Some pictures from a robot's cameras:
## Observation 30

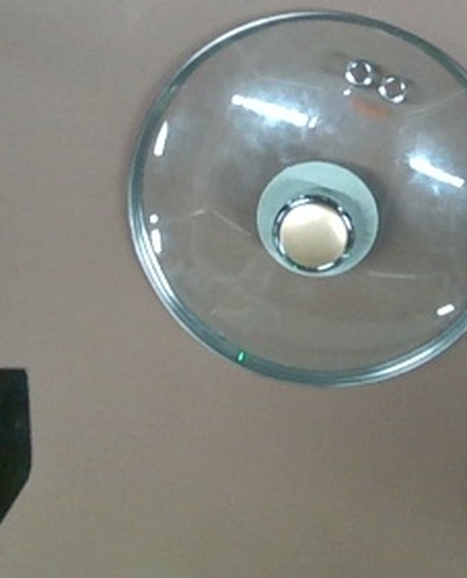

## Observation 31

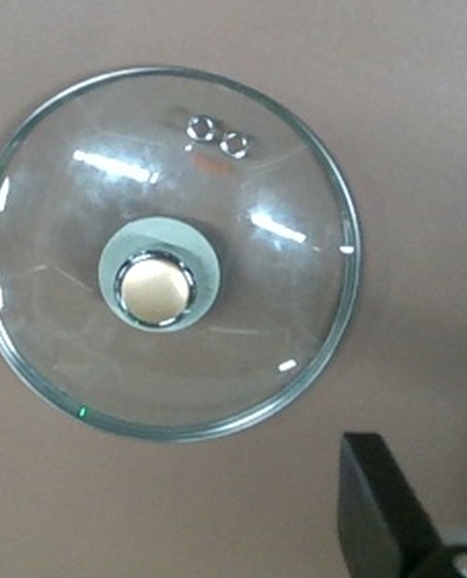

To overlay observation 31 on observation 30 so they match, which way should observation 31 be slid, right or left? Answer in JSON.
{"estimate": "right"}
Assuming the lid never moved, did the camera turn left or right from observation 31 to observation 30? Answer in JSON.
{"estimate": "left"}
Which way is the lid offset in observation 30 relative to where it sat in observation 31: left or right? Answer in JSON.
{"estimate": "right"}
